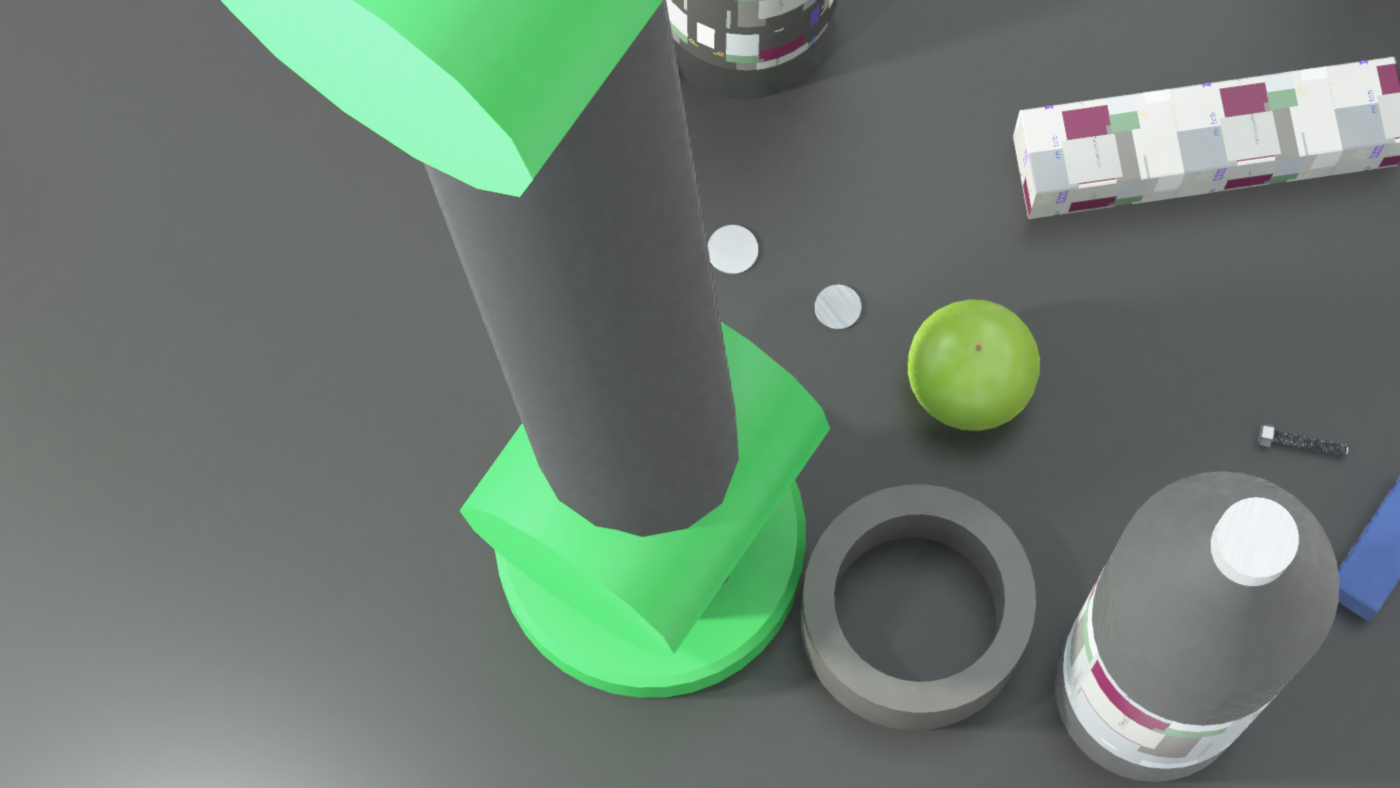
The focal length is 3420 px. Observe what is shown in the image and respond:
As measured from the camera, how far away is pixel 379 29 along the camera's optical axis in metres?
0.844

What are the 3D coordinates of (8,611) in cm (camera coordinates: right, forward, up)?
(-31.7, 156.6, -10.0)

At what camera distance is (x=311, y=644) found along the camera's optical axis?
1.562 metres

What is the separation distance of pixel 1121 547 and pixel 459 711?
362mm

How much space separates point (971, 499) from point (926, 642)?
0.076 m

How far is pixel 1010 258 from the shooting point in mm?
1609

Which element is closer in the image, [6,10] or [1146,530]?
[1146,530]

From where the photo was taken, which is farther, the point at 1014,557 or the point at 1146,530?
the point at 1014,557

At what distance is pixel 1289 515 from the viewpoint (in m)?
1.258

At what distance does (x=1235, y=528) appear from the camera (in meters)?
1.256

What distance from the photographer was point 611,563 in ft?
4.474

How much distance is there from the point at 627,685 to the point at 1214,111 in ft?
1.252

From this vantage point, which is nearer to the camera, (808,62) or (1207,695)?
(1207,695)

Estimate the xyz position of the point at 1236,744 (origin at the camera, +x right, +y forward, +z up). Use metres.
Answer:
(0.243, 1.549, -0.159)

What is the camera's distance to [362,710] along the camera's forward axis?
1.554 meters

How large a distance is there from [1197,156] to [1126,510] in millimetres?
167

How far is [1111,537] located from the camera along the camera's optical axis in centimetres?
157.4
